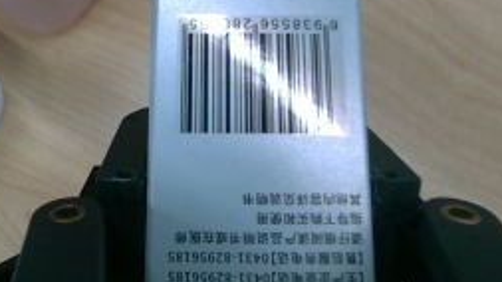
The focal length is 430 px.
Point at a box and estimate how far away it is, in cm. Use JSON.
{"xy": [262, 275], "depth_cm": 6.9}
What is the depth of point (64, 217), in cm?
7.2
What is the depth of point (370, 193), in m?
0.072
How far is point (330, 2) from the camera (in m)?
0.077
